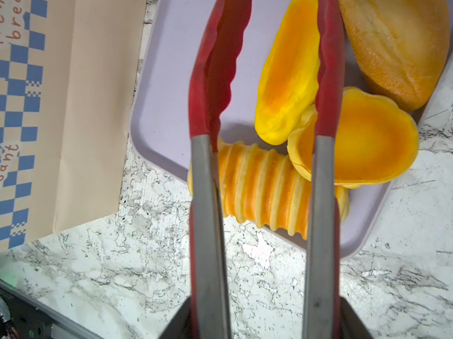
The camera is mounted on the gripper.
Of the ribbed roll and the tart shell, how many sit further left in the photo than the tart shell: none or one? Format: JSON
=> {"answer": "one"}
If paper is unrolled rightward across the image from beyond both, which of the long loaf or the oval bun vanishes under it second? Format: JSON
=> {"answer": "the long loaf"}
To start with the leftmost of the two items in the image, which should the arm pick up, the ribbed roll or the tart shell? Format: JSON
=> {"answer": "the ribbed roll"}
If this image had been mistakenly mirrored left-to-right, on which side of the long loaf would the oval bun appear, right or left? Format: JSON
=> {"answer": "right"}
